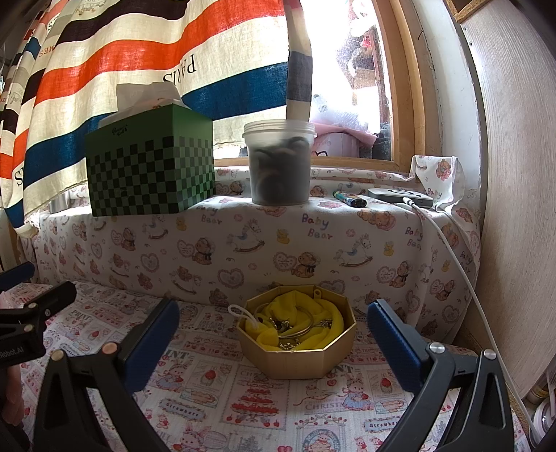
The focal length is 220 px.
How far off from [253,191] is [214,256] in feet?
0.32

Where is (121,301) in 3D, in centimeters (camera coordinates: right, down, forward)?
(-24.9, 11.7, 27.4)

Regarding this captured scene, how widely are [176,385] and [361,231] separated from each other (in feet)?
0.84

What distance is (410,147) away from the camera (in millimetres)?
356

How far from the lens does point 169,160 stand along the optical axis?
0.22 meters

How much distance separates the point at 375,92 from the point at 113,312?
637 millimetres

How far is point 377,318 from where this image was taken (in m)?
0.09

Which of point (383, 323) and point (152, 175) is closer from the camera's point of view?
point (383, 323)

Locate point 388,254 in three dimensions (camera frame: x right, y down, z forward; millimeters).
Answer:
(136, 34, 248)

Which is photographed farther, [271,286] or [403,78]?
[403,78]

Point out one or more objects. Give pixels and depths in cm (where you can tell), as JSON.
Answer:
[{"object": "patterned cloth", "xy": [275, 407], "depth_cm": 14.0}, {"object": "small colourful tube", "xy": [350, 198], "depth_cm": 27.0}, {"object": "translucent plastic tub", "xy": [279, 161], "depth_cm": 25.6}, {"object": "crumpled yellow cloth", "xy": [297, 321], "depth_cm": 23.9}, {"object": "gold octagonal box", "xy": [297, 339], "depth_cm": 21.1}, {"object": "white cable", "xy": [454, 258]}]

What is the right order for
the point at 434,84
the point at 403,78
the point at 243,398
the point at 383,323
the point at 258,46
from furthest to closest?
1. the point at 403,78
2. the point at 434,84
3. the point at 258,46
4. the point at 243,398
5. the point at 383,323

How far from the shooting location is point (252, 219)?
10.19 inches

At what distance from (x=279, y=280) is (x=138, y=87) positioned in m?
0.37

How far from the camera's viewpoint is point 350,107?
15.89 inches

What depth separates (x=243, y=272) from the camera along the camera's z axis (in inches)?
10.89

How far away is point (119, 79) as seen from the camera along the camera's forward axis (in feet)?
0.81

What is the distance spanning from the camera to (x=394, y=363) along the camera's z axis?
70mm
